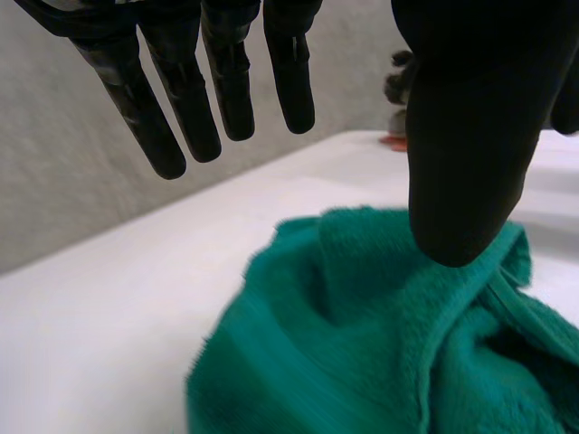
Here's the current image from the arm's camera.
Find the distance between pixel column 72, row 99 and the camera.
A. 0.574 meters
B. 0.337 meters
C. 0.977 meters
A
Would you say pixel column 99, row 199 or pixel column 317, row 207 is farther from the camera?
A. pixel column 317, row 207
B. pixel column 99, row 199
B
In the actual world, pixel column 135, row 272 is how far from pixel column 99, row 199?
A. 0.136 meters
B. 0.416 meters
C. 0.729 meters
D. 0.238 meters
D
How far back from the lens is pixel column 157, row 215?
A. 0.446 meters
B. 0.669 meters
B
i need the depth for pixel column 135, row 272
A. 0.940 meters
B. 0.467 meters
B
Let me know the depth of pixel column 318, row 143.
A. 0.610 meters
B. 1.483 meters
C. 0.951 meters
C
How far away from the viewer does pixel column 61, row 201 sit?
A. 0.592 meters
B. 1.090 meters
A
